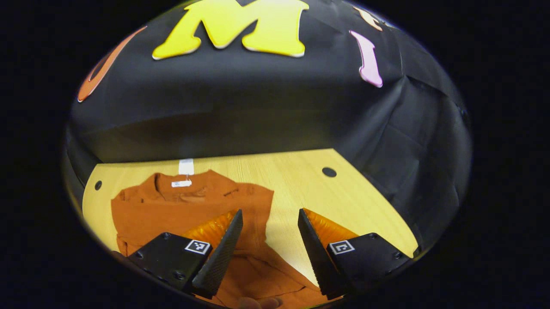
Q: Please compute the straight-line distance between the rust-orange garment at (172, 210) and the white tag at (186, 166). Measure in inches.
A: It's about 7.4 inches.
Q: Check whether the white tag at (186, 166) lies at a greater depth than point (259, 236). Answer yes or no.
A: Yes
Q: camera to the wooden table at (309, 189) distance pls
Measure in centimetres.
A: 39.1 centimetres, roughly.
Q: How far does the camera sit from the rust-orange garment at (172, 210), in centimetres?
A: 24.3 centimetres or so.
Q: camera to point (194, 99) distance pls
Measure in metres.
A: Maybe 0.268 metres.
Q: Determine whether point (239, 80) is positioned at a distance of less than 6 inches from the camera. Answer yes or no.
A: No
